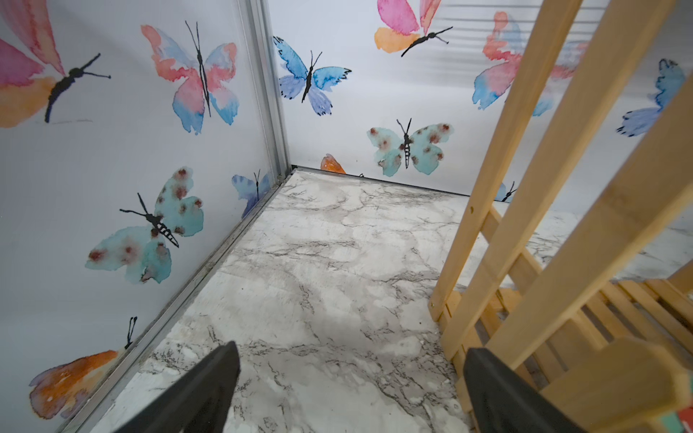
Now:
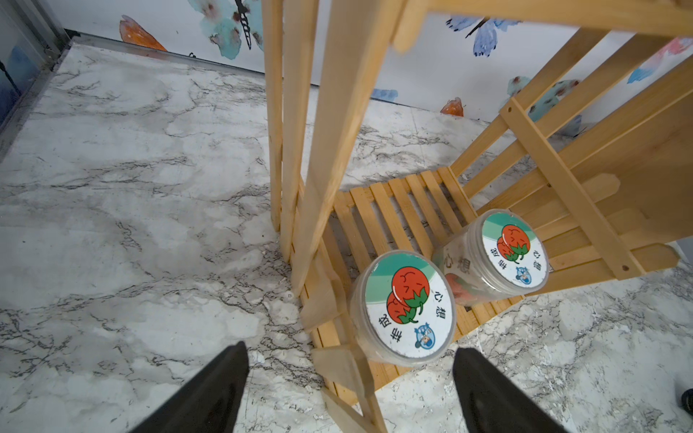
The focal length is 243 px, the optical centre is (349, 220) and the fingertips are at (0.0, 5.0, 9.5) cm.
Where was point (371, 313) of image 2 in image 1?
out of view
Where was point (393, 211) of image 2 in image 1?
[592, 326]
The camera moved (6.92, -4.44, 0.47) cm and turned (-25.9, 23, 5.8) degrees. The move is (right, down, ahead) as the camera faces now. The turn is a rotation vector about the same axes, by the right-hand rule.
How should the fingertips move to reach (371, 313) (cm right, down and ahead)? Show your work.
Same point in image 1: out of view, so can't triangulate
Depth by eye ≈ 16.6 cm
Right of the camera ≈ 1.5 cm
Down from the camera ≈ 5.9 cm
Offset = (right, down, depth) − fingertips = (1.5, 5.9, 16.6) − (0.0, 5.0, 9.5) = (1.5, 0.9, 7.1) cm
Would closing now pinch that exact spot? no
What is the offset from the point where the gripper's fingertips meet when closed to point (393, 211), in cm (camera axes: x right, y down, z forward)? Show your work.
Same point in image 1: (592, 326)
Lens distortion: small
Without the rotation = (592, 326) rotated by (25.9, -23, -5.8) degrees = (441, 185)
Shift in x = 441 − 393 = 48 px
Pixels from centre = 441 − 349 = 92 px
Depth = (focal length × move right − pixels from centre × move ahead) / shift = (243 × 6.92 − 92 × 0.47) / 48 = (1681.56 − 43.24) / 48 = 1638.32 / 48 = 34.1 cm
Right of the camera = (x − centre x) × depth / focal length = (393 − 349) × 34.1 / 243 = 6.2 cm
Down from the camera = (y − centre y) × depth / focal length = (211 − 220) × 34.1 / 243 = -1.3 cm
Offset = (right, down, depth) − fingertips = (6.2, -1.3, 34.1) − (0.0, 5.0, 9.5) = (6.2, -6.3, 24.6) cm
Would closing now pinch that exact spot? no
